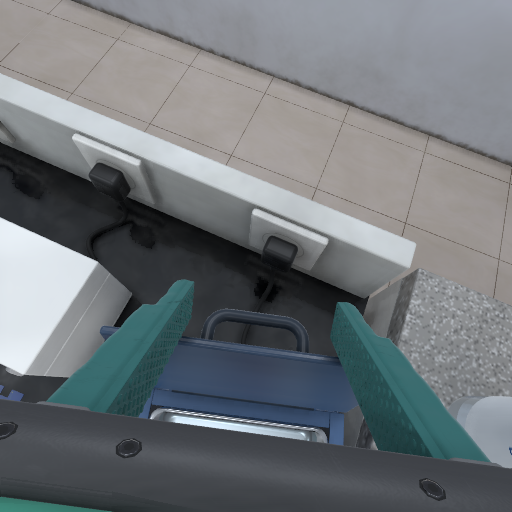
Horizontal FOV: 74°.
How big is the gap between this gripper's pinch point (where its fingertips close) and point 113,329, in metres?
0.09

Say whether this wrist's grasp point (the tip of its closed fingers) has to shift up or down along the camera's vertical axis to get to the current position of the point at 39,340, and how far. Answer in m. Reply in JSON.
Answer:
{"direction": "down", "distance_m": 0.039}

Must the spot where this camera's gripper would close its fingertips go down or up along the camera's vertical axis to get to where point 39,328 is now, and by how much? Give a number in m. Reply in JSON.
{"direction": "down", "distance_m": 0.030}

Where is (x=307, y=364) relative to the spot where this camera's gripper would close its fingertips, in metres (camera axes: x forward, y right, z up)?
(-0.013, 0.025, -0.029)

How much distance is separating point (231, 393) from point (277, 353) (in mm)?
102

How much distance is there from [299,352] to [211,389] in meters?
0.11

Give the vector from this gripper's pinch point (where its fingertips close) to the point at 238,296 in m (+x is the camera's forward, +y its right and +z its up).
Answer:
(0.232, -0.027, -0.020)

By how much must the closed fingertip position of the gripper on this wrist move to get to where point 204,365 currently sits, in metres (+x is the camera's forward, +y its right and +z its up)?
(0.009, -0.037, -0.037)

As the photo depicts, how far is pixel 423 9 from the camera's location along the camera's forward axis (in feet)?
3.85

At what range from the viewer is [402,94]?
1.47 meters

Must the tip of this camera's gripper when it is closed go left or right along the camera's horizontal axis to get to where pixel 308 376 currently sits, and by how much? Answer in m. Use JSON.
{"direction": "right", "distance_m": 0.028}

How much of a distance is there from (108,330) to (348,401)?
17.6 cm

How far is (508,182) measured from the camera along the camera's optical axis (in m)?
1.53

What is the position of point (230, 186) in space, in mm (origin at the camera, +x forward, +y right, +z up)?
(351, -26, 72)

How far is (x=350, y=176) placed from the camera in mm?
1482

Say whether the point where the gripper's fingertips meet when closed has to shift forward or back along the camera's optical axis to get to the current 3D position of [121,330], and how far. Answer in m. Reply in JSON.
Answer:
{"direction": "back", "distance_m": 0.075}

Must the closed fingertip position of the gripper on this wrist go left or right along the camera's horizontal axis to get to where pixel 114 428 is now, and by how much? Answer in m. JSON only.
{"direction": "left", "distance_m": 0.033}

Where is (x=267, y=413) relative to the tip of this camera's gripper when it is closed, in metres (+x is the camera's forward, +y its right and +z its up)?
(0.080, 0.005, -0.100)

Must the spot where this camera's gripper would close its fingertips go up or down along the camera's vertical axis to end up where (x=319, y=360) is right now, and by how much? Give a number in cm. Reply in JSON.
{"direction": "down", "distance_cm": 2.6}

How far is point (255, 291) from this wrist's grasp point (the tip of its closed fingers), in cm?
23.6
